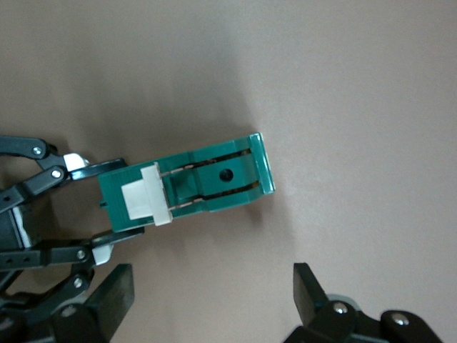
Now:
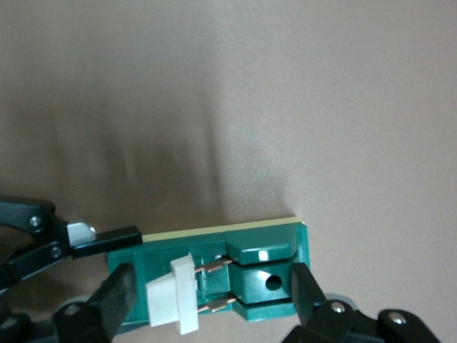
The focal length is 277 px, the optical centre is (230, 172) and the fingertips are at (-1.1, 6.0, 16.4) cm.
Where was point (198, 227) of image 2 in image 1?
[175, 153]
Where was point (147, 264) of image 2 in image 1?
[128, 179]
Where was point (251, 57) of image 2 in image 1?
out of view
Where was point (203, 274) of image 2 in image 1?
[172, 181]
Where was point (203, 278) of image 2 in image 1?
[173, 184]
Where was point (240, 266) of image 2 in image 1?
[199, 166]
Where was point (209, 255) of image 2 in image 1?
[176, 166]
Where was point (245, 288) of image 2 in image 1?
[203, 182]
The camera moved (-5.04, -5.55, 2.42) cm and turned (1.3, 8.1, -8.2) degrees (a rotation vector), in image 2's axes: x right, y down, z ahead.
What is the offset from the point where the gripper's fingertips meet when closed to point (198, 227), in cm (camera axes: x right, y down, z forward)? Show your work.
Match in image 1: (175, 153)
Lens distortion: small
Corrected for the turn = (175, 153) rotated by (-1.3, -8.1, 8.2) degrees = (136, 148)
Disparity in y = 148 - 227 = -79 px
Pixels from centre = 148 - 172 = -24 px
Depth = (focal length * move down - pixels from centre * move ahead) / disparity = (277 * (-5.55) - (-24) * 2.42) / (-79) = (-1537.35 - (-58.08)) / (-79) = -1479.27 / (-79) = 18.7 cm
Right of the camera = (x - centre x) * depth / focal length = (198 - 230) * 18.7 / 277 = -2.2 cm
Down from the camera = (y - centre y) * depth / focal length = (227 - 172) * 18.7 / 277 = 3.7 cm
Offset = (right, down, depth) - fingertips = (-2.2, 3.7, 18.7) - (-1.1, 6.0, 16.4) = (-1.1, -2.3, 2.3) cm
Would closing now pinch that exact spot? no
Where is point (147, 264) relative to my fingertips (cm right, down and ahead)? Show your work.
Match in image 1: (128, 179)
Lens distortion: small
Corrected for the turn = (128, 179) rotated by (-1.3, -8.1, 8.2) degrees = (80, 167)
Disparity in y = 167 - 264 = -97 px
Pixels from centre = 167 - 172 = -5 px
Depth = (focal length * move down - pixels from centre * move ahead) / disparity = (277 * (-5.55) - (-5) * 2.42) / (-97) = (-1537.35 - (-12.1)) / (-97) = -1525.25 / (-97) = 15.7 cm
Right of the camera = (x - centre x) * depth / focal length = (147 - 230) * 15.7 / 277 = -4.7 cm
Down from the camera = (y - centre y) * depth / focal length = (264 - 172) * 15.7 / 277 = 5.2 cm
Offset = (right, down, depth) - fingertips = (-4.7, 5.2, 15.7) - (-1.1, 6.0, 16.4) = (-3.6, -0.8, -0.7) cm
Would closing now pinch that exact spot? maybe
